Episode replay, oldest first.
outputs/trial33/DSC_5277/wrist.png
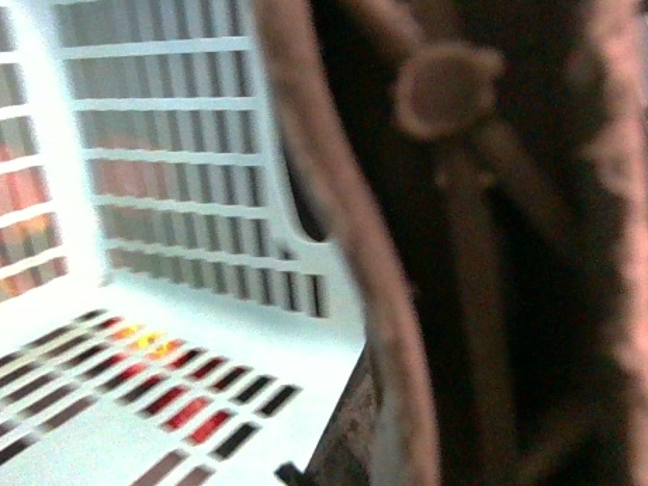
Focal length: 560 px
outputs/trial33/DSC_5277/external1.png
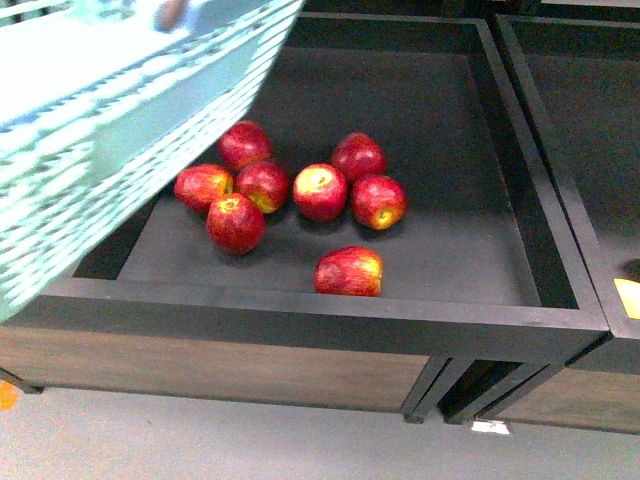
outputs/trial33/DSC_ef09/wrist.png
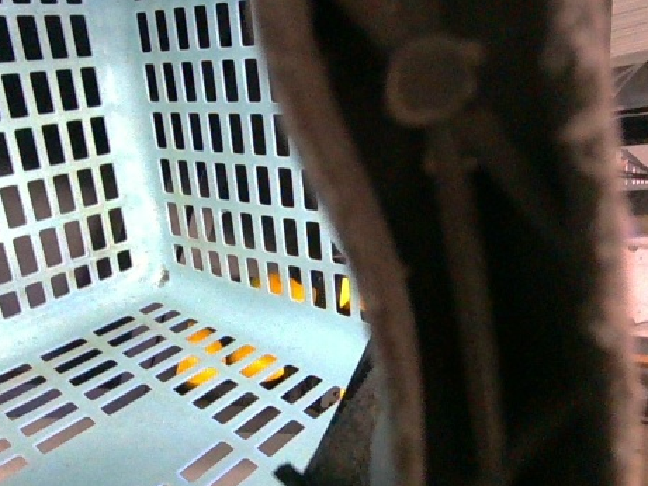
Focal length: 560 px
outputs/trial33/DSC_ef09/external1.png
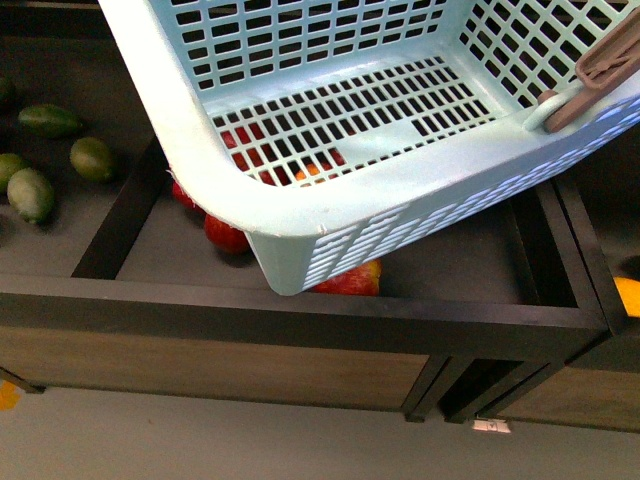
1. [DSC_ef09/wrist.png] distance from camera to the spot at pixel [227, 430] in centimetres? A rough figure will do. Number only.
26
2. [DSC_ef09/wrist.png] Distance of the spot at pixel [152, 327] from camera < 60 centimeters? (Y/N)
Y
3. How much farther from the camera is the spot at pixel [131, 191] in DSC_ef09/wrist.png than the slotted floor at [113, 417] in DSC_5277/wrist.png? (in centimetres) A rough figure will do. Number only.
9
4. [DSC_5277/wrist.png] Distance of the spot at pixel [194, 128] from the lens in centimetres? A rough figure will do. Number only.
28
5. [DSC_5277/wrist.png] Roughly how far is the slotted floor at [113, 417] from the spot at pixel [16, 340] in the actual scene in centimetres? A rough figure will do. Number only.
9
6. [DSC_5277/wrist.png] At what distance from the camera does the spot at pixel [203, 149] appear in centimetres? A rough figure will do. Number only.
28
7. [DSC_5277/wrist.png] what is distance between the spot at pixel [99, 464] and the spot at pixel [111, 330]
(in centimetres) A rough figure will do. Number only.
9
